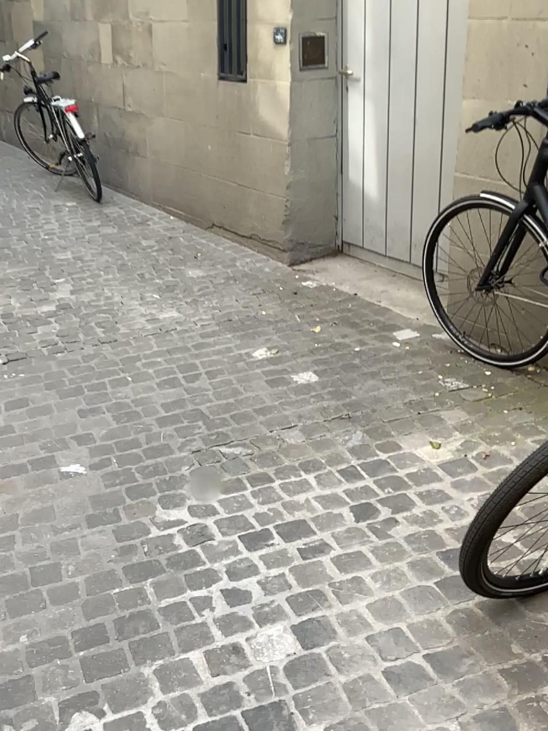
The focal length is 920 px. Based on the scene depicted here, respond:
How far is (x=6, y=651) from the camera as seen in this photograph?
2.23 m

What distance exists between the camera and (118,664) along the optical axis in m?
2.18

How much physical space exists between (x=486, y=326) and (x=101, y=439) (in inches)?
65.4

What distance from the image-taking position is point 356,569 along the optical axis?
8.14 feet

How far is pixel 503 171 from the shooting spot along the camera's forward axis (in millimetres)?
3737

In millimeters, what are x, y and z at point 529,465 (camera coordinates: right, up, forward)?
(533, -209, 1944)

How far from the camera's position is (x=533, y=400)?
11.0 ft

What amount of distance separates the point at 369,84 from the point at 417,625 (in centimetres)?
328

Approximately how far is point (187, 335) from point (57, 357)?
59 cm

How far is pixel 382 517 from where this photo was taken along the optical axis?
2694mm

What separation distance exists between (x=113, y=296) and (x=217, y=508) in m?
2.21

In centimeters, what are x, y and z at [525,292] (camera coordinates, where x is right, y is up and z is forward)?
(102, 30, 380)

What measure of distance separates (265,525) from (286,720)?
77cm

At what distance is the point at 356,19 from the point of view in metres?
4.77

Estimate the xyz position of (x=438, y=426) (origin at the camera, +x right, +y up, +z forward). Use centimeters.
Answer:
(57, -21, 320)

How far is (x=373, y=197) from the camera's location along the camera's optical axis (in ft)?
16.3

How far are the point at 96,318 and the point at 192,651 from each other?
8.24ft

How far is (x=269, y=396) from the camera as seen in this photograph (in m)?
3.53
